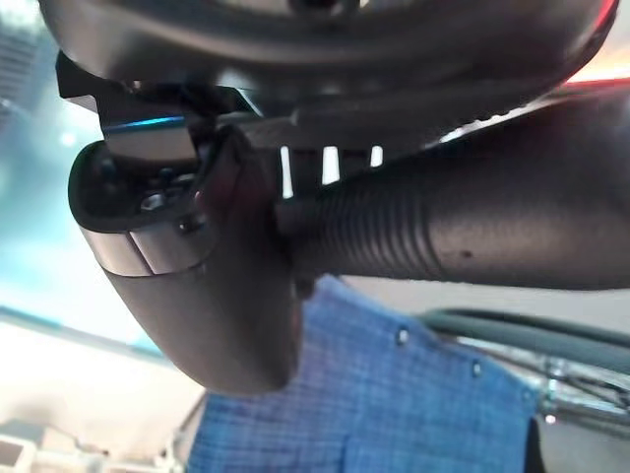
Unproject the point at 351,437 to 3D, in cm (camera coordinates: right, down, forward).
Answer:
(2.5, 12.2, 19.1)

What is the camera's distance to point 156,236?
0.174 ft

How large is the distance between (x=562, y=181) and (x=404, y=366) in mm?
211

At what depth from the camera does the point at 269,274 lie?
0.073m

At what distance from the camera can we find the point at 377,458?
0.200m

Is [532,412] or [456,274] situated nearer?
[456,274]

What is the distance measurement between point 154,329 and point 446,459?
10.94 inches

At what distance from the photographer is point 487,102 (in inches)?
2.02

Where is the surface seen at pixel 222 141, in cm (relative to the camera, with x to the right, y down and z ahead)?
(-1.8, -2.1, 5.9)

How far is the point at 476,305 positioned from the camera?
25.1cm

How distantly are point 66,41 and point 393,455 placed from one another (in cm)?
26.0

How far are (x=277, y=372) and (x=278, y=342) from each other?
0.40 inches

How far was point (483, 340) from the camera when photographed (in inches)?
10.24

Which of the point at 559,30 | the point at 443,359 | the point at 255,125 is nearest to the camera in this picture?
the point at 559,30

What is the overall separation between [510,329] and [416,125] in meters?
0.264

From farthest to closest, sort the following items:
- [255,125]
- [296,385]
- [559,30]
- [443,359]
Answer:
[443,359], [296,385], [255,125], [559,30]

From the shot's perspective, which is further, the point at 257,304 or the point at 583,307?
the point at 583,307

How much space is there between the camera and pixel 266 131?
2.59 inches

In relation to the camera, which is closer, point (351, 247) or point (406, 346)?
point (351, 247)

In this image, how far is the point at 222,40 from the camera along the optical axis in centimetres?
4.2

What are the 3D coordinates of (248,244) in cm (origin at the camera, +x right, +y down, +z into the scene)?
(-1.5, 0.0, 6.6)

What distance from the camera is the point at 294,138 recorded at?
0.068m

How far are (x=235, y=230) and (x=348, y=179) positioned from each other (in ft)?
0.095
